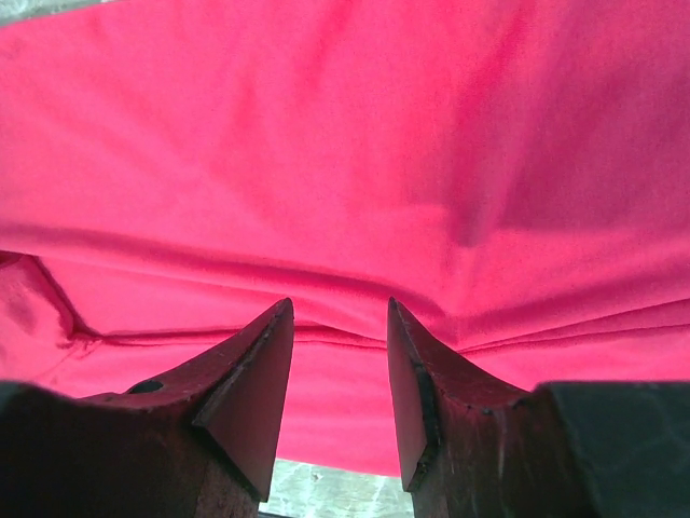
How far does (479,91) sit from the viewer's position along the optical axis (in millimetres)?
143

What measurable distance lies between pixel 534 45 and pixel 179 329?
0.236m

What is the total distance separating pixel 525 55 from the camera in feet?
0.438

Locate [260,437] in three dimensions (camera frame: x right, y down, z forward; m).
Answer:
(-0.022, 0.043, 0.101)

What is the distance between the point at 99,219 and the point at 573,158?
0.743 feet

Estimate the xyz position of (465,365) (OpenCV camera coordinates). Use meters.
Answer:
(0.023, 0.023, 0.089)

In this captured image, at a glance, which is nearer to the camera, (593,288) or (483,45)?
(483,45)

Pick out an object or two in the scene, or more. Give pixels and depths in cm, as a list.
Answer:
- red cloth (356,140): 16.4 cm

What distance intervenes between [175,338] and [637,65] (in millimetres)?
265

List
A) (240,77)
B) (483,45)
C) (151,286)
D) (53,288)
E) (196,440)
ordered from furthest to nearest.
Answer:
(53,288) > (151,286) > (240,77) > (483,45) > (196,440)

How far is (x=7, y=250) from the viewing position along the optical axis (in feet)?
0.830

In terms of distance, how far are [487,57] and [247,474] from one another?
5.41 inches

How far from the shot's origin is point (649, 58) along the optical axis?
126 millimetres

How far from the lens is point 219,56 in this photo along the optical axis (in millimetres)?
159

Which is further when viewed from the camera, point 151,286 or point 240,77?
point 151,286

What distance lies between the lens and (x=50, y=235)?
9.38 inches

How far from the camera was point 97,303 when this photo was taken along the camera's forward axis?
0.269 meters

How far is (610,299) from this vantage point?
16.9cm
